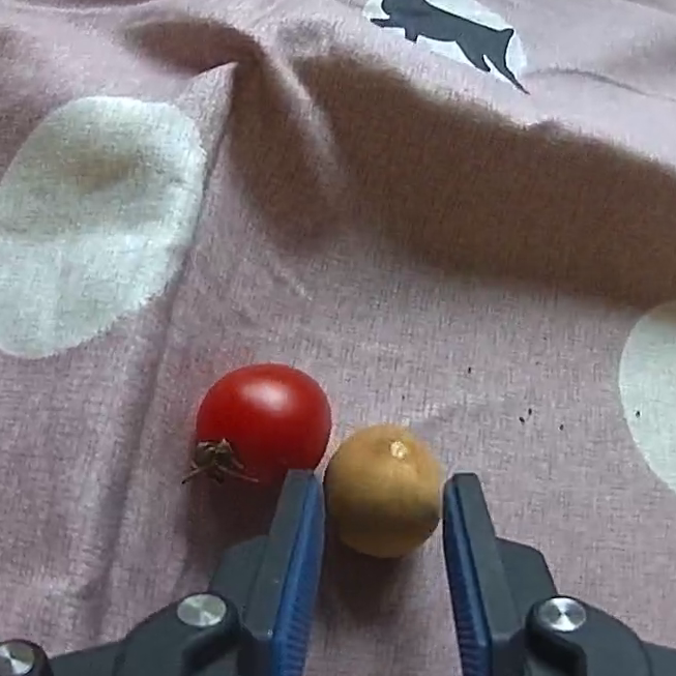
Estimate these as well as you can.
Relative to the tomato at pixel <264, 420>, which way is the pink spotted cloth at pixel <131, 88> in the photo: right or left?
left
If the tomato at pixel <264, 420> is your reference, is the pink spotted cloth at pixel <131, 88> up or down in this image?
up
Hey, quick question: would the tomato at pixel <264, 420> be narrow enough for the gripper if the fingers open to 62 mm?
yes
